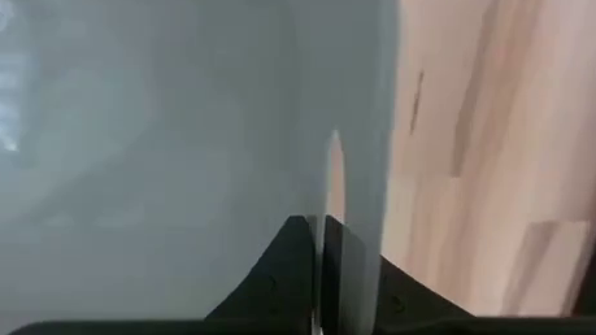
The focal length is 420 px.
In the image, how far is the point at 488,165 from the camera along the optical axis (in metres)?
0.21

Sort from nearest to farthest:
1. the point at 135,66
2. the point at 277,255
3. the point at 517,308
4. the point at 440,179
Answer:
the point at 277,255, the point at 135,66, the point at 440,179, the point at 517,308

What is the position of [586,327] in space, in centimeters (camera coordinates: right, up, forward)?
(2.4, -1.3, 3.7)

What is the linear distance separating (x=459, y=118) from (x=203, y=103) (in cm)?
11.8

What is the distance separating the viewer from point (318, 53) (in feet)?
0.57

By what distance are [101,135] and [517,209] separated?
0.679ft

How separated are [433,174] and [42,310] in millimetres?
189

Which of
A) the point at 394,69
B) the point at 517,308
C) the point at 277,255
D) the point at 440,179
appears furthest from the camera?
the point at 517,308

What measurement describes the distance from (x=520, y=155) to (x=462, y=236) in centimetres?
5.0

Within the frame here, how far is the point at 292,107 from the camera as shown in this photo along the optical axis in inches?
7.07

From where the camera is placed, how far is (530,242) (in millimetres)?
239

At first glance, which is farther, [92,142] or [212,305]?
[212,305]

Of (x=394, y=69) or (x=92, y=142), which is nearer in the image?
(x=92, y=142)

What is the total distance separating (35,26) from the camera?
0.470ft

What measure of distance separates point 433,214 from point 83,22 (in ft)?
0.58

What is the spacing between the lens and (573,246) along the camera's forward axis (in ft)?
0.81

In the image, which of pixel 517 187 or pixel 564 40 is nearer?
pixel 564 40

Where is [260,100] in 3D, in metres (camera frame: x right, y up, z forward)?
(-0.016, 0.028, 0.175)

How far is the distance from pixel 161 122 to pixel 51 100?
4.2cm

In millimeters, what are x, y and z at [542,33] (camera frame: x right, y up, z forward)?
(112, 62, 198)

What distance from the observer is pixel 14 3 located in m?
0.14

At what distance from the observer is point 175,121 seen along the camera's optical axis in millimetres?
169

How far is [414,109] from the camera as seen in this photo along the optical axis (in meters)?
0.19
